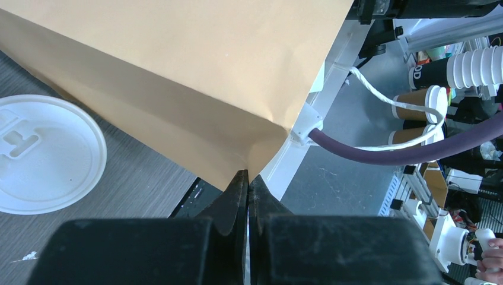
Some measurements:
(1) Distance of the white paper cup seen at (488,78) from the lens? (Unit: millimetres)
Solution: 594
